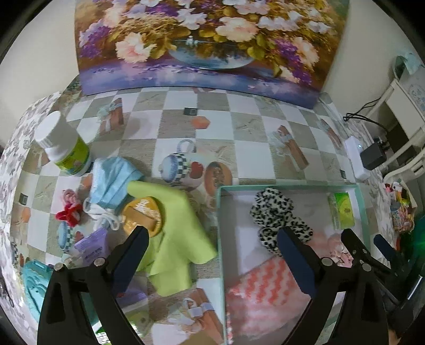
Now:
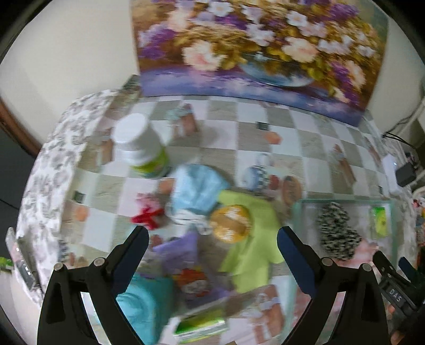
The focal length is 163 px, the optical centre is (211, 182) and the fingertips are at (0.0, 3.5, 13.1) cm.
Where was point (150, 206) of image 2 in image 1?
[70, 202]
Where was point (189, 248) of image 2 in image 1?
[99, 244]
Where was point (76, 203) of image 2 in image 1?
[22, 205]
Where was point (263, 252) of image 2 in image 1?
[180, 249]
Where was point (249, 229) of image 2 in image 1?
[159, 223]
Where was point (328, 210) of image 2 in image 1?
[263, 198]
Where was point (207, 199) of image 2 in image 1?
[116, 192]
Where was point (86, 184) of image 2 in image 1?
[29, 186]
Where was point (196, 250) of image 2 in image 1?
[105, 246]
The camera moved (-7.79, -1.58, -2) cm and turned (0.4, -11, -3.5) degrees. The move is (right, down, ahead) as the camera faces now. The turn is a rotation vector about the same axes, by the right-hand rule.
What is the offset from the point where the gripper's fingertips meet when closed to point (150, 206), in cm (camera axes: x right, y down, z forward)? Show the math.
In image 1: (70, 202)
Lens distortion: too large to triangulate
Depth by eye ~ 21.9 cm
Right of the camera ~ -8.8 cm
Down from the camera ~ 3.3 cm
From the fingertips = (right, down, depth) - fingertips = (-8.8, 3.3, 21.9) - (0.0, 3.5, 13.1) = (-8.8, -0.2, 8.8) cm
Between the fingers? no
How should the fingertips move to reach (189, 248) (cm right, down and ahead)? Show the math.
In image 1: (99, 244)
Lens distortion: too large to triangulate
Depth by eye ~ 19.4 cm
Right of the camera ~ -2.9 cm
Down from the camera ~ 8.4 cm
From the fingertips = (right, down, depth) - fingertips = (-2.9, 8.4, 19.4) - (0.0, 3.5, 13.1) = (-2.9, 4.9, 6.3) cm
Between the fingers? no
